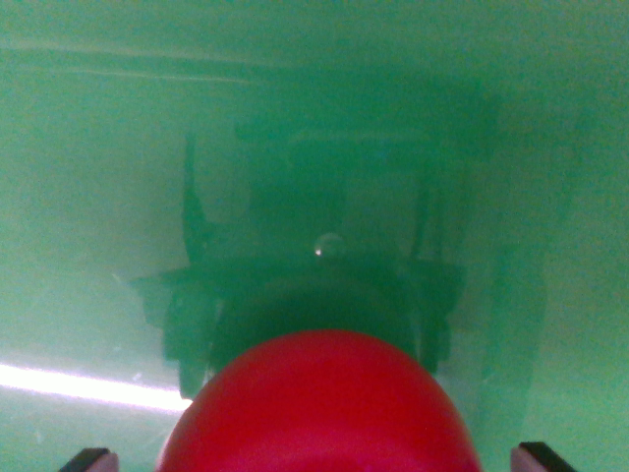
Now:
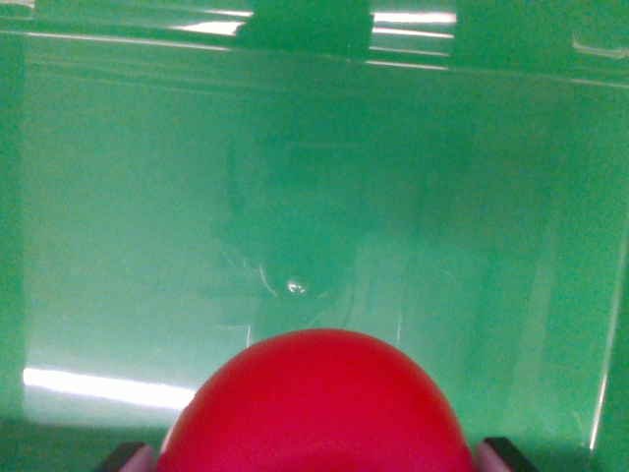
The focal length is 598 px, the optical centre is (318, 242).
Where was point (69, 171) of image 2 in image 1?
out of view
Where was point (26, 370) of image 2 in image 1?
out of view
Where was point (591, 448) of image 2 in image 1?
out of view
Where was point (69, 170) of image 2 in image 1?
out of view
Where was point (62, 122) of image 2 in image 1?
out of view
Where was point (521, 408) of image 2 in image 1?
out of view
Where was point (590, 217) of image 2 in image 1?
out of view
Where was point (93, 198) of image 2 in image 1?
out of view
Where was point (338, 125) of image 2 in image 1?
out of view
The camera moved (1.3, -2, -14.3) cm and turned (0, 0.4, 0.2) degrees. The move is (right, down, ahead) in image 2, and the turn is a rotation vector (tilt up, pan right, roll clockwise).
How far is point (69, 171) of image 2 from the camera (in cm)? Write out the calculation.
In image 1: out of view, so can't triangulate
Depth: about 29.6 cm
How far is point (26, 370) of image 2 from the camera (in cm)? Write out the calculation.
In image 1: out of view, so can't triangulate
Depth: about 31.3 cm
